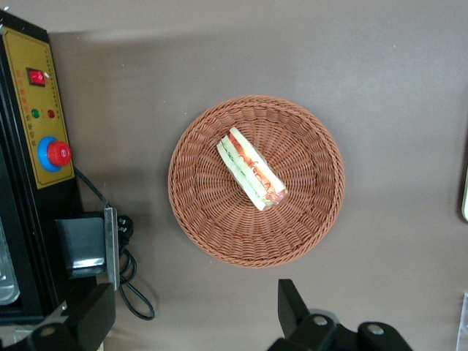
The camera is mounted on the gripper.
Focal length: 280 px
distance the basket at (x=191, y=212) to the sandwich at (x=251, y=168) (cm):
14.0
width across the basket at (x=191, y=212) (cm):
29.3
longest side of the sandwich at (x=251, y=168) (cm):
14.3
grip width for the sandwich at (x=251, y=168) (cm):
5.4
